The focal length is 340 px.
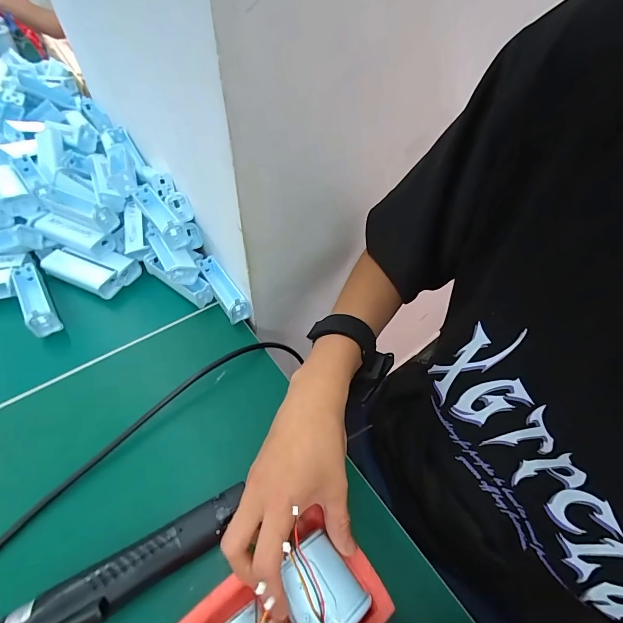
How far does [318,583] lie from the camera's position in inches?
9.14

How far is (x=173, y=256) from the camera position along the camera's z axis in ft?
1.414

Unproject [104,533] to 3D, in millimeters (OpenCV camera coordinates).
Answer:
(-193, 206, 316)

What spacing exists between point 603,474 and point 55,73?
1.084 m

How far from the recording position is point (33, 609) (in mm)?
240

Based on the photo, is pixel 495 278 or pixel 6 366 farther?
pixel 6 366

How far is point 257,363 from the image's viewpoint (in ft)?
1.332

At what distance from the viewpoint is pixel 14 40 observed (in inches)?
40.11

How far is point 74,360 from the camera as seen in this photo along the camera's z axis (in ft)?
1.686

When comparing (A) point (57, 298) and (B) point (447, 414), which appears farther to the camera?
(A) point (57, 298)

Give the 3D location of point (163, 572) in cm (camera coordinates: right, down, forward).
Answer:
(-11.5, 20.2, 26.4)

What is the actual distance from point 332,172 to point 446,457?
0.329m

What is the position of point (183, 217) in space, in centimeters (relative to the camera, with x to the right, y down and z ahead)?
(-17.0, -12.5, 45.2)

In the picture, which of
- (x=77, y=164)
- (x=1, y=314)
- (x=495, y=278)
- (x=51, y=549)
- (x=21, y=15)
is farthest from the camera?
(x=21, y=15)

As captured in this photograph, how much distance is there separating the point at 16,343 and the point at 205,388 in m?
0.308

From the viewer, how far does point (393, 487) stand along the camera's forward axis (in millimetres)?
413

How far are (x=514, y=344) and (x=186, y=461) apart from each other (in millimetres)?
336

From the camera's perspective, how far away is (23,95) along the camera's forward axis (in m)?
0.614

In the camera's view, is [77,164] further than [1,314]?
Yes

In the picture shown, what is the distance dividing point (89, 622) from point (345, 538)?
0.184 metres

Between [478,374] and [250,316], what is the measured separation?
27.7 cm

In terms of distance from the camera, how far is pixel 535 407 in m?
0.251

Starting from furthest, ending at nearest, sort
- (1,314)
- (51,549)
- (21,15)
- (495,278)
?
(21,15) → (1,314) → (51,549) → (495,278)
